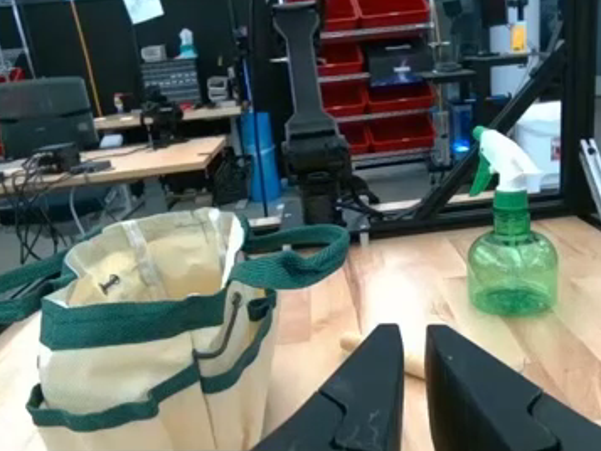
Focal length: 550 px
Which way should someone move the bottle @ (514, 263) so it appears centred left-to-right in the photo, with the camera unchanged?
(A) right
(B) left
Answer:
(B) left
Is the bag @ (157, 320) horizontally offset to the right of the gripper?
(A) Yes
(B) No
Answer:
(B) No
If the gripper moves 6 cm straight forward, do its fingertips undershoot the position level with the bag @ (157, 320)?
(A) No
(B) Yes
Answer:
(B) Yes
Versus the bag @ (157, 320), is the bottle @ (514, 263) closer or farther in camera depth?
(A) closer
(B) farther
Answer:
(B) farther
